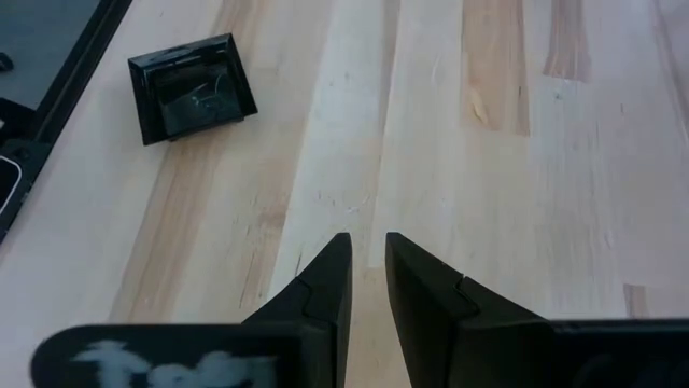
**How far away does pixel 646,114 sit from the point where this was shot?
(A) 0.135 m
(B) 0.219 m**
(B)

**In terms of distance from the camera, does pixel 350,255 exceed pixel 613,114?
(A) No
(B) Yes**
(A)

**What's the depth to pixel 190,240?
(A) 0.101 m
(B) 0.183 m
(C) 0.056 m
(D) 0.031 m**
(B)

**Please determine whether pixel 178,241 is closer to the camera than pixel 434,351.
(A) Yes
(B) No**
(B)

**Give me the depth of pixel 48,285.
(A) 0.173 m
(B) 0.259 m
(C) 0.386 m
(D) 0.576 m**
(A)

